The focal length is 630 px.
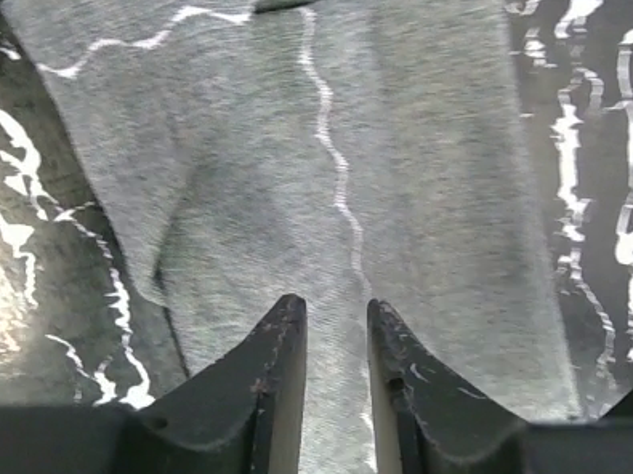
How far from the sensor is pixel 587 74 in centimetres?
24.3

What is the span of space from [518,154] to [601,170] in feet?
0.15

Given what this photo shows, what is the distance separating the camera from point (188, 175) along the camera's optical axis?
203 millimetres

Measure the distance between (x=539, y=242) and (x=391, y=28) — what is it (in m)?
0.11

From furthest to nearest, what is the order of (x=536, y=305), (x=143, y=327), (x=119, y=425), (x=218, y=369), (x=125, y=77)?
(x=536, y=305) → (x=143, y=327) → (x=125, y=77) → (x=218, y=369) → (x=119, y=425)

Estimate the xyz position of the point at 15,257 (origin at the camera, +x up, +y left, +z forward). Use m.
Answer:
(-0.006, 0.092, 0.196)

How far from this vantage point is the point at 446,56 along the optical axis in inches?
8.73

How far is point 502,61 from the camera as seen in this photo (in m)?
0.23

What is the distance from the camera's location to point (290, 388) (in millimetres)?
107

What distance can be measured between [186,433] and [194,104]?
144mm

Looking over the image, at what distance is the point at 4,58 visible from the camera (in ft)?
0.59

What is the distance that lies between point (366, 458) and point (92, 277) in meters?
0.13

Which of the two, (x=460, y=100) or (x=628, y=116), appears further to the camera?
(x=628, y=116)

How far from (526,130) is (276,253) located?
110 millimetres

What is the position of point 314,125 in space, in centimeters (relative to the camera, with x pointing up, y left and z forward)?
(3.8, 0.0, 21.2)

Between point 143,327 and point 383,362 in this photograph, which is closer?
point 383,362

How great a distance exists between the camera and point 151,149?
0.652 ft

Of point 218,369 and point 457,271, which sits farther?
point 457,271

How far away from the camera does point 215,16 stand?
19.4 centimetres

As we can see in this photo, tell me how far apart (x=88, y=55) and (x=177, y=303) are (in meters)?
0.08

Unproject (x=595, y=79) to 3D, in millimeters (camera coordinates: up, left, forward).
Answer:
(64, -113, 245)

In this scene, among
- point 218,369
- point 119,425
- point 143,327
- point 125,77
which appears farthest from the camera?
point 143,327

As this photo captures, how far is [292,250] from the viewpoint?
21.8cm
